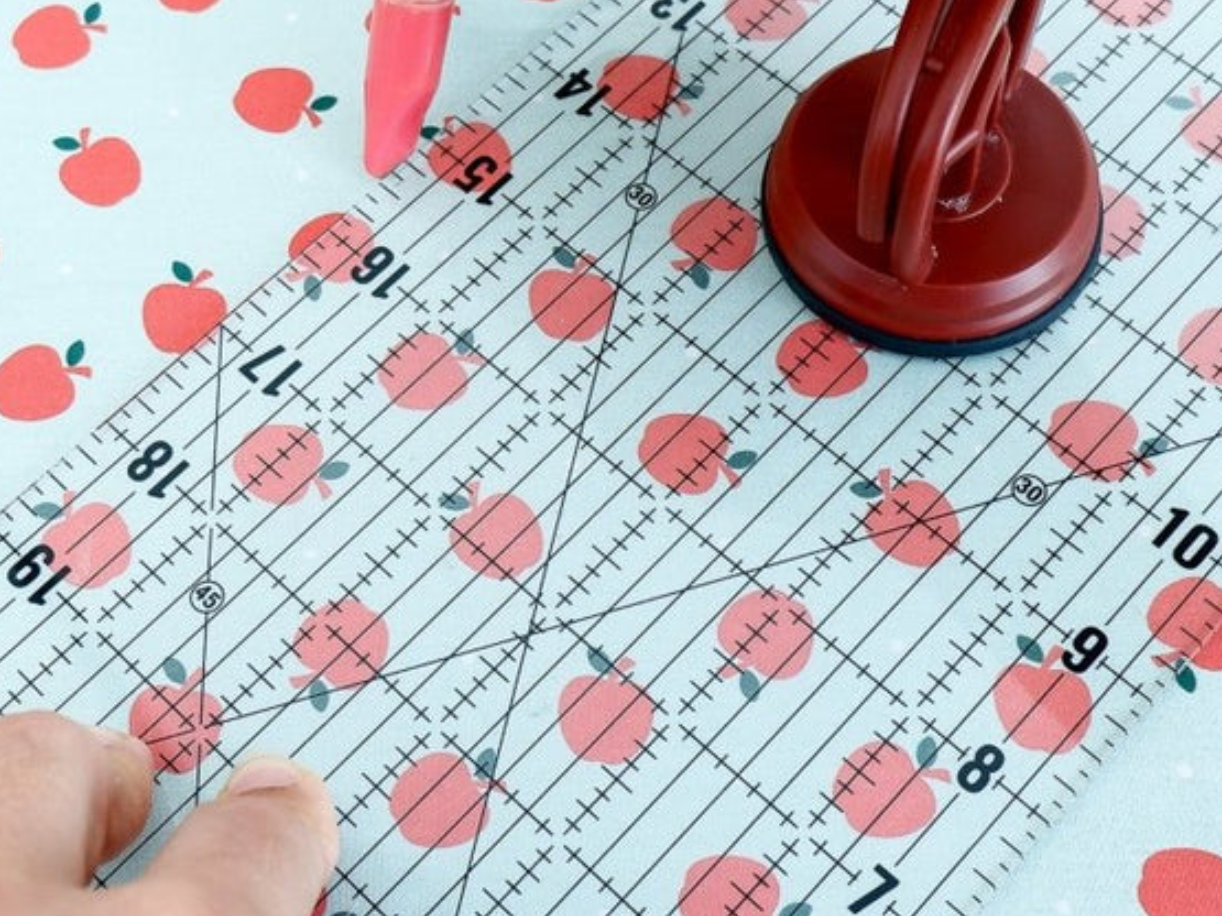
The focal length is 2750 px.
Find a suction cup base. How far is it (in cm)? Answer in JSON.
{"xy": [969, 249], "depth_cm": 47.4}
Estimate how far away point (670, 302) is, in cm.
49.1
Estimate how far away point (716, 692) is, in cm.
45.1
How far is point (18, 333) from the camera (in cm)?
49.5
